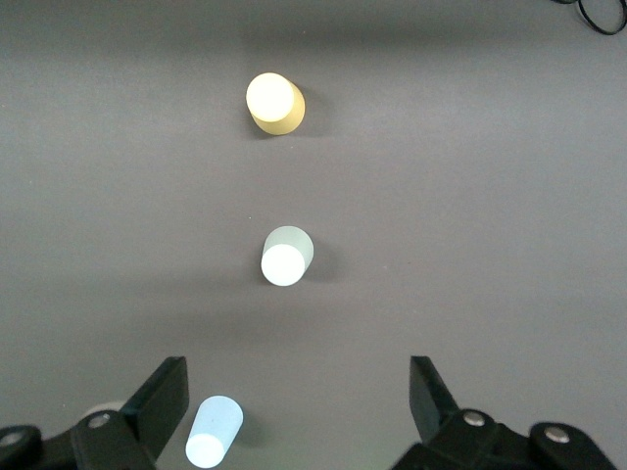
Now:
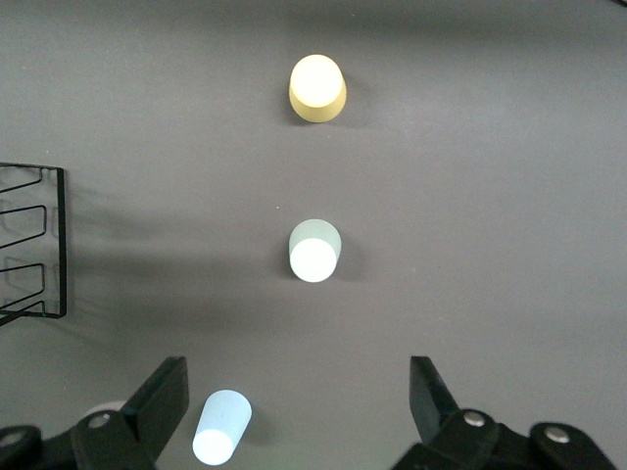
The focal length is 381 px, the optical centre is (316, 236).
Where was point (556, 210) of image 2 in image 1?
[516, 199]
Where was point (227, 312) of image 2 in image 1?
[211, 321]
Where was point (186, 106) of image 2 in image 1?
[156, 129]
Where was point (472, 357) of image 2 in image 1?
[450, 348]
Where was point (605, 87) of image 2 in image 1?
[550, 80]
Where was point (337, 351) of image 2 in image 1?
[319, 350]
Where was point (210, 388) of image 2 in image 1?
[200, 394]
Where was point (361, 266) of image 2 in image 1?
[335, 268]
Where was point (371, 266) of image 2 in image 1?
[344, 267]
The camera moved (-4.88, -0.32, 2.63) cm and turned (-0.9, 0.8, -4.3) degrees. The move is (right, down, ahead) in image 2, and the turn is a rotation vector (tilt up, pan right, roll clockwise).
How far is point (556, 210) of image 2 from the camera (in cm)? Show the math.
In image 1: (516, 199)
Lens distortion: small
With the camera's turn undone = (516, 199) rotated by (0.9, -0.8, 4.3) degrees = (512, 208)
Shift in x = 512 − 556 = -44 px
Pixels from centre = 512 − 316 = 196 px
Depth = (focal length × move right − pixels from centre × move ahead) ÷ shift = (381 × (-4.88) − 196 × 2.63) ÷ (-44) = (-1859.28 − 515.48) ÷ (-44) = -2374.76 ÷ (-44) = 54.0 cm
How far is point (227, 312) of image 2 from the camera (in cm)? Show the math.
In image 1: (211, 321)
Lens distortion: small
With the camera's turn undone = (211, 321) rotated by (0.9, -0.8, 4.3) degrees = (200, 307)
Shift in x = 200 − 227 = -27 px
Pixels from centre = 200 − 316 = -116 px
Depth = (focal length × move right − pixels from centre × move ahead) ÷ shift = (381 × (-4.88) − (-116) × 2.63) ÷ (-27) = (-1859.28 − (-305.08)) ÷ (-27) = -1554.2 ÷ (-27) = 57.6 cm
